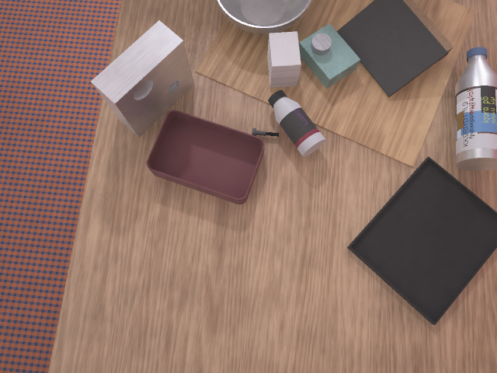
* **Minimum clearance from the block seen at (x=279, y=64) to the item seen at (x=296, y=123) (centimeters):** 2.0 centimetres
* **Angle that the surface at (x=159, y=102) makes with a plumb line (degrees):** 0 degrees
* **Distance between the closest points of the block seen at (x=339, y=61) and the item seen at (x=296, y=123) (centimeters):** 6.6 centimetres
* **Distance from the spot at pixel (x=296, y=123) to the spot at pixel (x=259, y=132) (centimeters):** 6.7 centimetres
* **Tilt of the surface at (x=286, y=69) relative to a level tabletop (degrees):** 89 degrees
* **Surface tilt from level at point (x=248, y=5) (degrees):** 0 degrees
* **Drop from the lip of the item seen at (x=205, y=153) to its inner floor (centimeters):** 3.2 centimetres
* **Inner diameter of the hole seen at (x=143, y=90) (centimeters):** 3.7 centimetres
